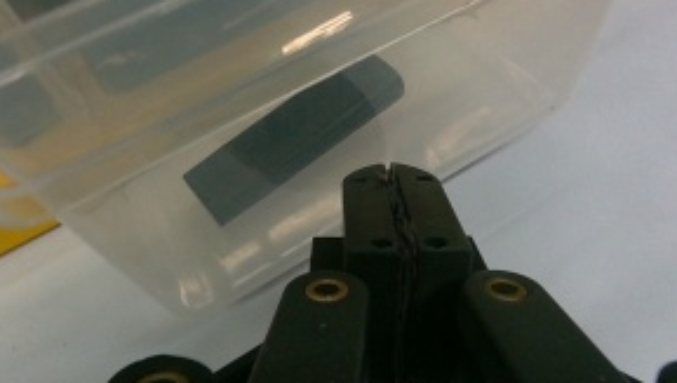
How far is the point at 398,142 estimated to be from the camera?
16.3 centimetres

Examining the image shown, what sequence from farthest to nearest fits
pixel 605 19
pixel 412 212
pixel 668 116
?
1. pixel 605 19
2. pixel 668 116
3. pixel 412 212

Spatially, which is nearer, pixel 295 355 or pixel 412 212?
pixel 295 355

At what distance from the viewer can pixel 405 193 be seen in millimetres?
92

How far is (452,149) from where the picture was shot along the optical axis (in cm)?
16.3

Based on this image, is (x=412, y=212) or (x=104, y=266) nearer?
(x=412, y=212)

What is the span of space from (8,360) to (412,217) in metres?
0.13

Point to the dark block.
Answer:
(295, 139)

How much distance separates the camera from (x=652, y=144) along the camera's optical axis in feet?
0.52

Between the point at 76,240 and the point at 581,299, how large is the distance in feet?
0.49

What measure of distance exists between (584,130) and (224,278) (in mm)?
121

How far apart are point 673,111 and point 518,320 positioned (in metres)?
0.14

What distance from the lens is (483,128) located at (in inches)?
6.57

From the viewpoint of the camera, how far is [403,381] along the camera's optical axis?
82 mm

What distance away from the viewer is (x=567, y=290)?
139 millimetres

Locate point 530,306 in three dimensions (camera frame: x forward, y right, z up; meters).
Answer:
(0.069, 0.026, -0.016)

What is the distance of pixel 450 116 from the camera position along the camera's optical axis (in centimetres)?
16.8

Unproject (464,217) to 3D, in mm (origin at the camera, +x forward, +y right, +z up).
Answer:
(153, 38, -8)
